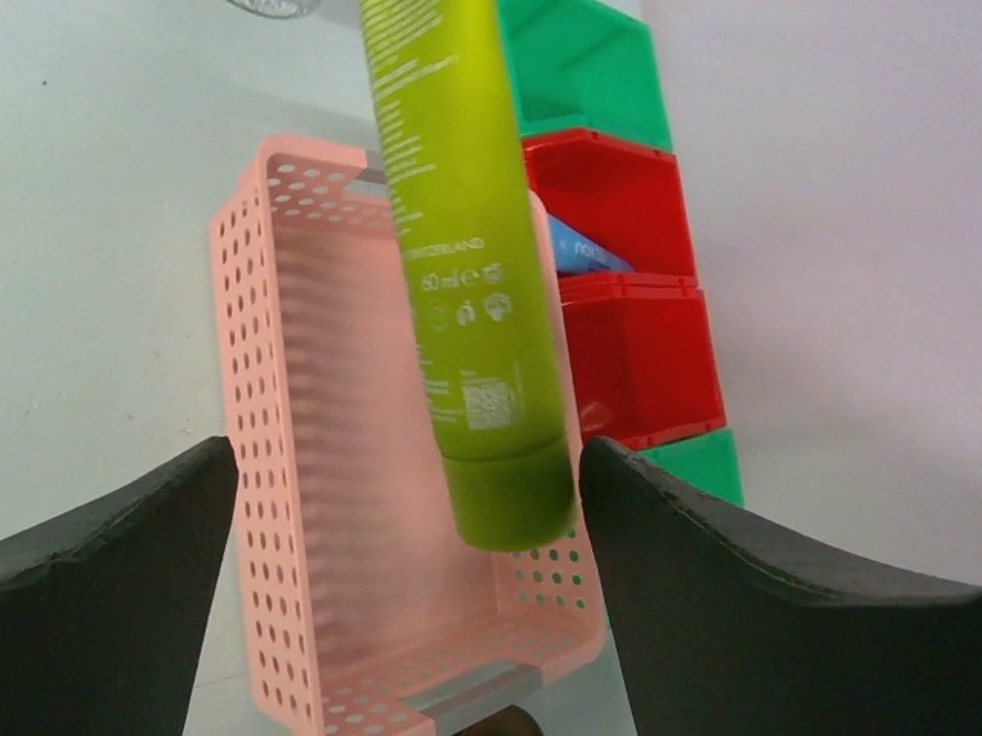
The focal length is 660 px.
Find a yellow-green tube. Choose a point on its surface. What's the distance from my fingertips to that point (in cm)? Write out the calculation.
Where the fingertips would meet: pixel (404, 446), depth ≈ 14.9 cm
Yellow-green tube: pixel (441, 85), depth ≈ 12.5 cm
Ahead = object depth − fingertip depth = 12.5 − 14.9 = -2.4 cm
Right of the fingertips ≈ 0.7 cm
Down from the fingertips ≈ -7.1 cm
Distance = √(ahead² + right² + down²) = √((-2.4)² + 0.7² + (-7.1)²) = 7.5 cm
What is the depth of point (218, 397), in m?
0.361
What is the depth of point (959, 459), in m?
0.514
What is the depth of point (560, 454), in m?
0.139
